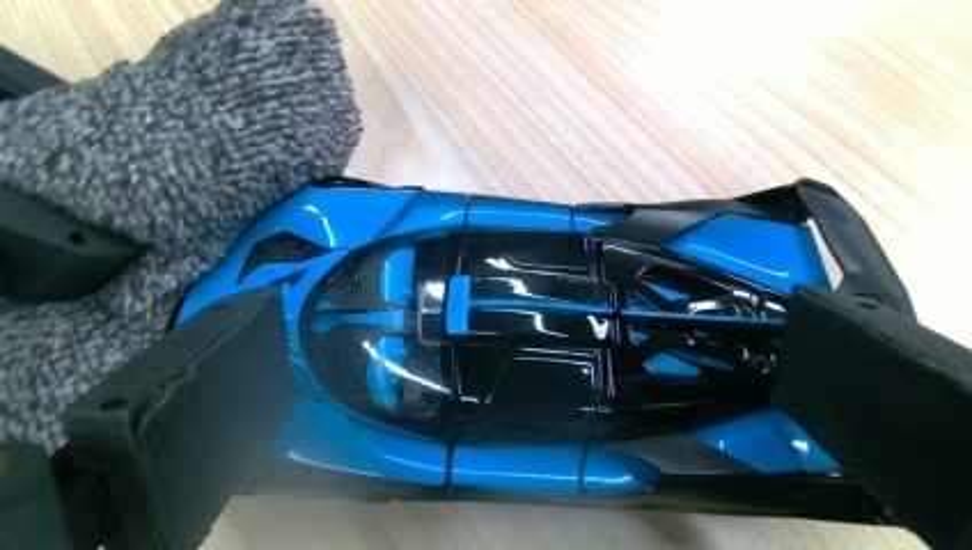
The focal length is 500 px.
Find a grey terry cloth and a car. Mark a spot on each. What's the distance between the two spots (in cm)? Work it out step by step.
Grey terry cloth: pixel (166, 145), depth ~ 9.4 cm
Car: pixel (535, 342), depth ~ 8.9 cm
Difference in the image plane ~ 7.9 cm
Depth difference = 9.4 - 8.9 = 0.5 cm
Distance = sqrt(difference in the image plane**2 + depth difference**2) = sqrt(7.9**2 + 0.5**2) = 7.9 cm
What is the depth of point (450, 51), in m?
0.169
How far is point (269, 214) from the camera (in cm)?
10.9
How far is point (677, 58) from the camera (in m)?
0.172
